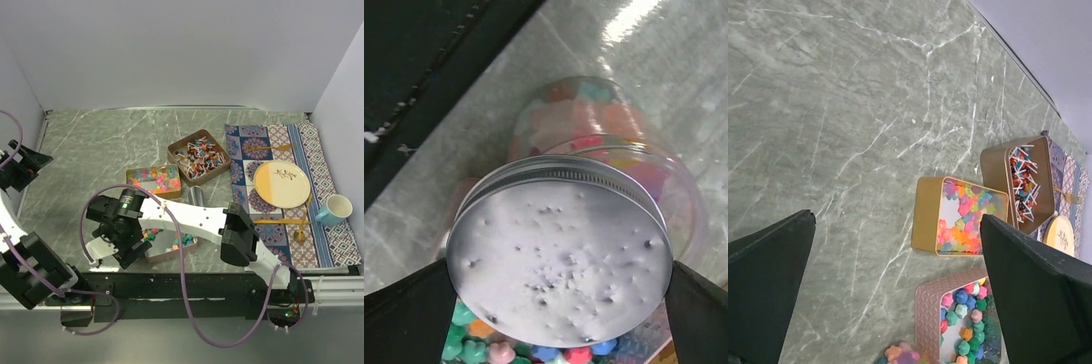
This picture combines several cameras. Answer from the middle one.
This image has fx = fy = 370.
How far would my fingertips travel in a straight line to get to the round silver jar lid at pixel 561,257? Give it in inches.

0.6 inches

